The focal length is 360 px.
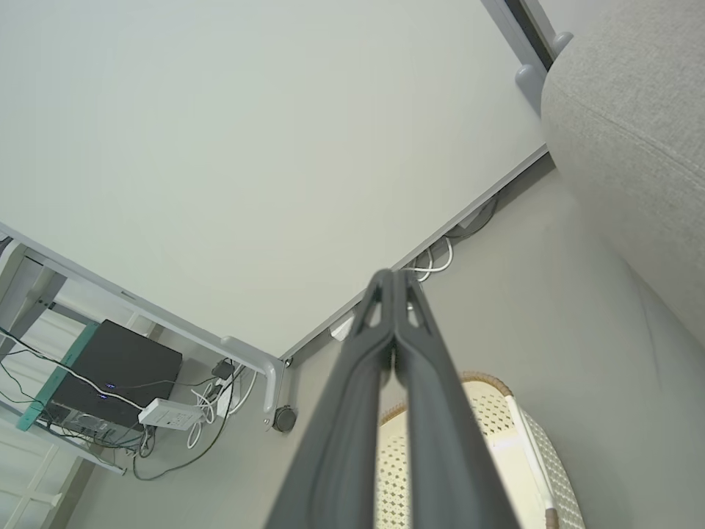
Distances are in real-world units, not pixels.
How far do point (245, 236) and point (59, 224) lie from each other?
377mm

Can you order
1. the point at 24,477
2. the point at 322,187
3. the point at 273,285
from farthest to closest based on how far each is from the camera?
the point at 24,477
the point at 273,285
the point at 322,187

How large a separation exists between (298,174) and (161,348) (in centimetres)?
194.9

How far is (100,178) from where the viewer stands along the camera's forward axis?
740mm

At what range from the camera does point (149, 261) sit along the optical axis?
2.824 feet

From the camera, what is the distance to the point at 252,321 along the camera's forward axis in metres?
0.99

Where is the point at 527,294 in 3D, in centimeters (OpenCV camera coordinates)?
(32.2, 5.7, 62.9)

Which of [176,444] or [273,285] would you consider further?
[176,444]

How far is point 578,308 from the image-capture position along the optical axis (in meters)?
0.54

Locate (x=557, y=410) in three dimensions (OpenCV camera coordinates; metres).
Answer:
(0.293, 0.211, 0.480)

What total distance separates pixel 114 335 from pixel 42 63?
181.2cm

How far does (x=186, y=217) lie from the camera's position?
0.80 m

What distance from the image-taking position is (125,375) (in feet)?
6.42

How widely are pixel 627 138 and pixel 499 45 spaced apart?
464 mm

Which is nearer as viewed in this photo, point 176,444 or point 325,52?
point 325,52

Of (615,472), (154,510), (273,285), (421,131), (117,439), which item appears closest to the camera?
(615,472)

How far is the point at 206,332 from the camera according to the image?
100.8cm

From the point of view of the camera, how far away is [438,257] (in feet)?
2.94

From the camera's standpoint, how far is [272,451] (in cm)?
98.2

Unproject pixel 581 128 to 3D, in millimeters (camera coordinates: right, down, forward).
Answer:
(207, -124, 298)

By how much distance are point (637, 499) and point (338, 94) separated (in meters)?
0.73

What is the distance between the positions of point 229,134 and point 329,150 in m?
0.18

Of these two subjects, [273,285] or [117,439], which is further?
[117,439]
